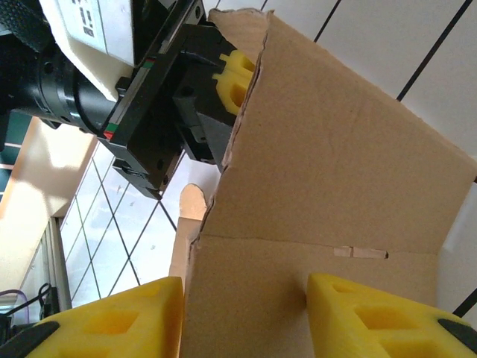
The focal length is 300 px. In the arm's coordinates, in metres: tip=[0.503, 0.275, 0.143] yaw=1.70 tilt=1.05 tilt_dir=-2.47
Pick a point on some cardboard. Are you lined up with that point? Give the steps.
Cardboard: at (340, 186)
Going straight down, the gripper lands at: (244, 290)
Offset right in the image ≈ 0.027 m
Offset up in the image ≈ 0.034 m
Image right, in the arm's axes = (cos(yaw), sin(yaw)) = (cos(1.70), sin(1.70)) = (-0.129, 0.992)
Image up, in the arm's axes = (-sin(yaw), cos(yaw)) = (-0.992, -0.129)
Move = offset right × image right + offset up × image up = 0.027 × (-0.129, 0.992) + 0.034 × (-0.992, -0.129) = (-0.037, 0.022) m
Goal = tip + move = (0.503, 0.275) + (-0.037, 0.022) = (0.466, 0.297) m
Distance to move = √((-0.037)² + 0.022²) = 0.043 m
Lined up (within 0.02 m)? 0.043 ≥ 0.02, so no
